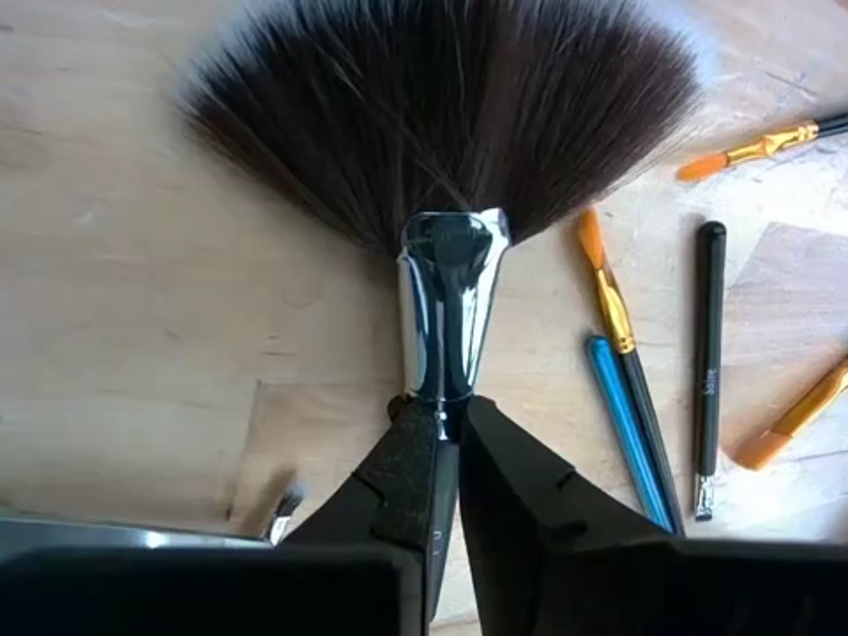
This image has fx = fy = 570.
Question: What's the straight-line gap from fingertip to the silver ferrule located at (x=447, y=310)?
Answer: Approximately 0.025 m.

